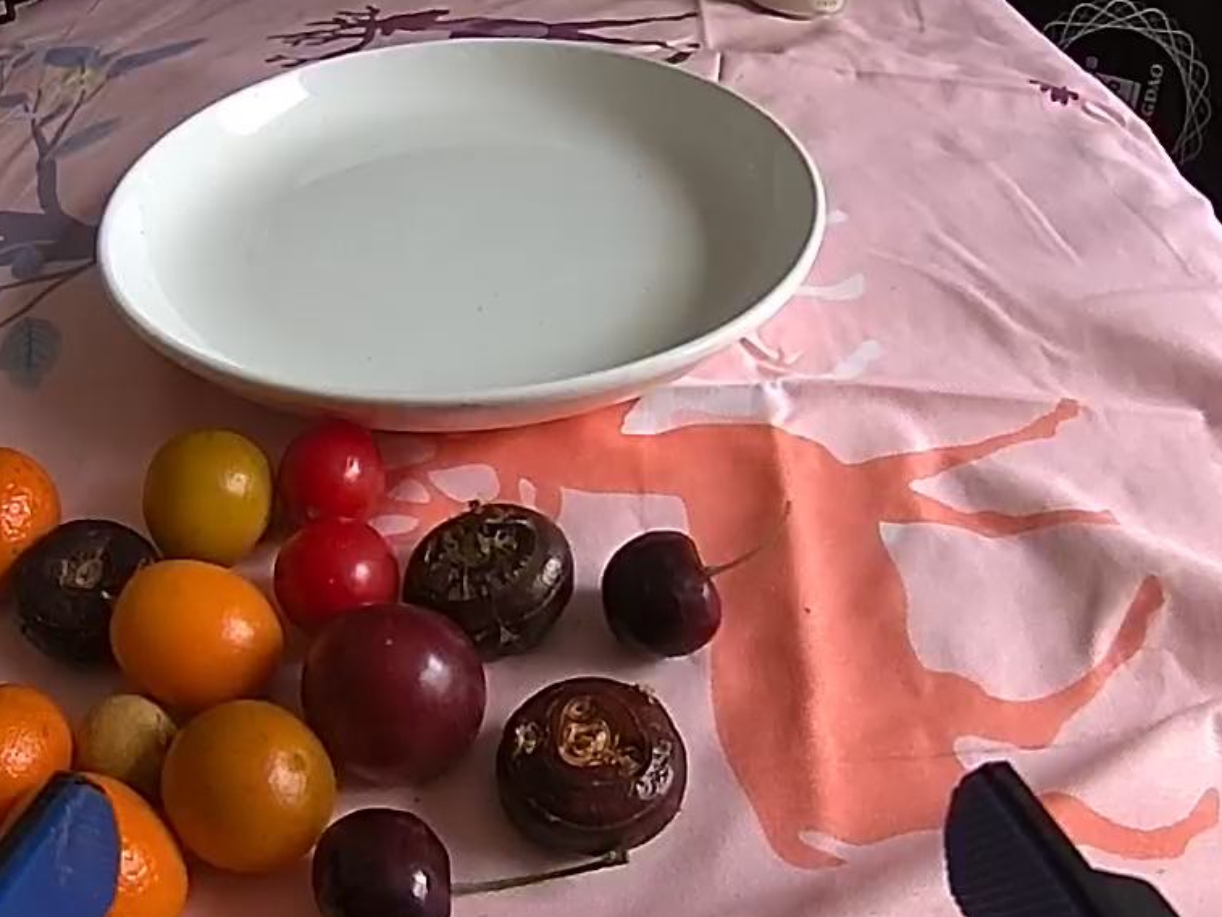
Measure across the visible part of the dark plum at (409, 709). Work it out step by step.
True size ≈ 4.0 cm
Edge pixels: (339, 616), (452, 767)
Size in the image = √((452 − 339)² + (767 − 616)²) = 189 px
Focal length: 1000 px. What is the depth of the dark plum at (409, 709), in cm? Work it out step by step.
Depth = focal length × true size / size in the image = 1000 × 4.0 / 189 = 21.2 cm
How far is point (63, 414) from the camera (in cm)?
30.1
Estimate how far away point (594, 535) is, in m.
0.26
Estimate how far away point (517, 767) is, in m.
0.20
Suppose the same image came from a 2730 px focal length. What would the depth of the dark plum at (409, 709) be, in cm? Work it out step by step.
Depth = focal length × true size / size in the image = 2730 × 4.0 / 189 = 57.8 cm
